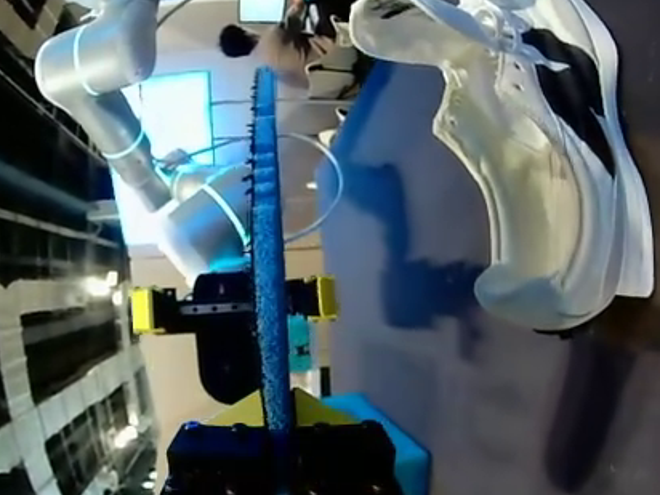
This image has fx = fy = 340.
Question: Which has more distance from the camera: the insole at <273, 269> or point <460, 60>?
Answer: point <460, 60>

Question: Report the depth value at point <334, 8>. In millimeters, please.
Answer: ~1829 millimeters

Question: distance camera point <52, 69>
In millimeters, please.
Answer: ~308 millimeters

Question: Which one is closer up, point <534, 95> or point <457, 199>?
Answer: point <534, 95>

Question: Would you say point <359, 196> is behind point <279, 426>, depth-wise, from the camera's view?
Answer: yes

